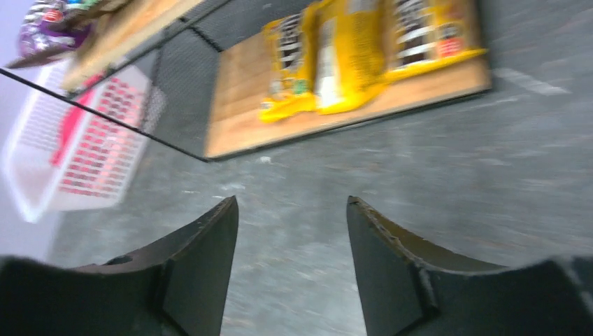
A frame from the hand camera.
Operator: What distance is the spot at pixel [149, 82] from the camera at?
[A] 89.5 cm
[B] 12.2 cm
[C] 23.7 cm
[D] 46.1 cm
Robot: D
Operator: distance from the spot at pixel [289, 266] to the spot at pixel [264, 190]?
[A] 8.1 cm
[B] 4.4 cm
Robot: A
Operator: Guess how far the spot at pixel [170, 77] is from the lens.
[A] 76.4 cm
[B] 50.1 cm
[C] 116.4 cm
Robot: B
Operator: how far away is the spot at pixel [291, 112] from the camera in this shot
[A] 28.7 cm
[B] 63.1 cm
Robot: A
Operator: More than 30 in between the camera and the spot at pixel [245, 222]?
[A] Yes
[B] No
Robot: B
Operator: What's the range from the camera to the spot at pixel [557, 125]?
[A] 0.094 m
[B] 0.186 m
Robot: B
